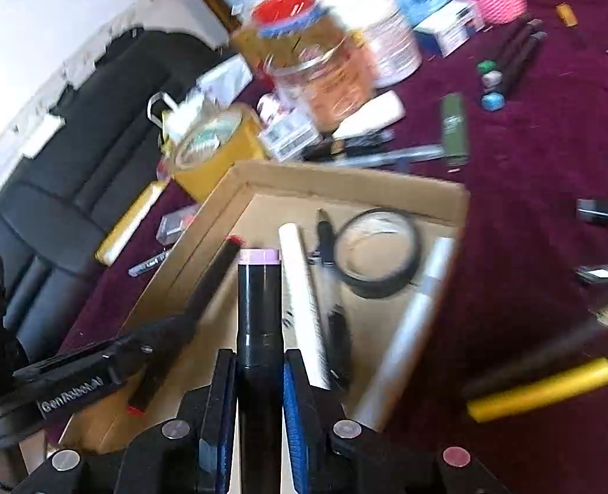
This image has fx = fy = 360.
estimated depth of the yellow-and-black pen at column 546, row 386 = 13.9 centimetres.
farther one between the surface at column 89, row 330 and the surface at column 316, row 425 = The surface at column 89, row 330.
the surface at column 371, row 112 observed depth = 30.0 centimetres.
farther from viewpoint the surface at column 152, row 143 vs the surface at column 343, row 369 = The surface at column 152, row 143.
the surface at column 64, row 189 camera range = 96.0 centimetres.
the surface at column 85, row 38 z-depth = 110.9 centimetres.
